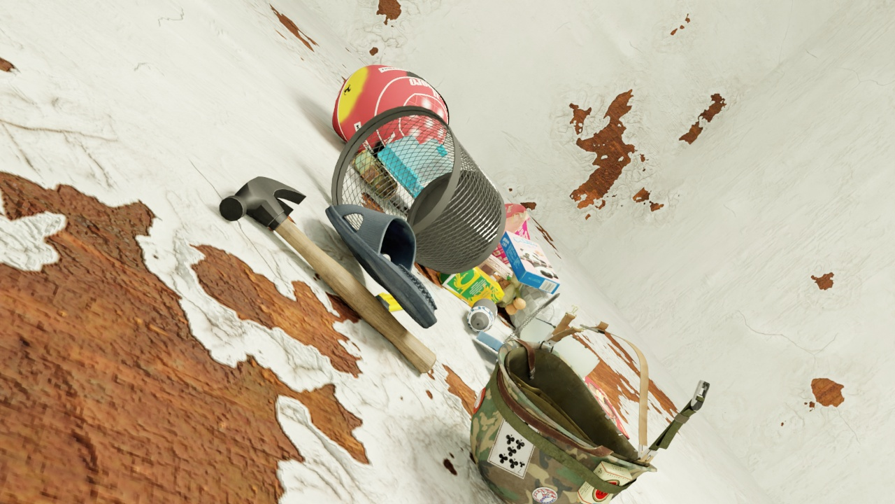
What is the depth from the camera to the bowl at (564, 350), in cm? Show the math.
Opposite edges: (526, 325), (594, 369)
True size across the line of sight: about 14.8 cm
Size in the image = sqrt((594 - 526)^2 + (369 - 325)^2) = 81 px
Focal length: about 640 px
Depth = focal length * true size / size in the image = 640 * 14.8 / 81 = 116.9 cm
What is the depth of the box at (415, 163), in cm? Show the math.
Opposite edges: (397, 181), (449, 144)
True size across the line of sight: about 12.9 cm
Size in the image = sqrt((449 - 397)^2 + (181 - 144)^2) = 64 px
Depth = focal length * true size / size in the image = 640 * 12.9 / 64 = 129.0 cm
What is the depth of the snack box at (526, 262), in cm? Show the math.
Opposite edges: (512, 232), (546, 292)
True size across the line of sight: about 14.1 cm
Size in the image = sqrt((546 - 512)^2 + (292 - 232)^2) = 69 px
Depth = focal length * true size / size in the image = 640 * 14.1 / 69 = 130.8 cm
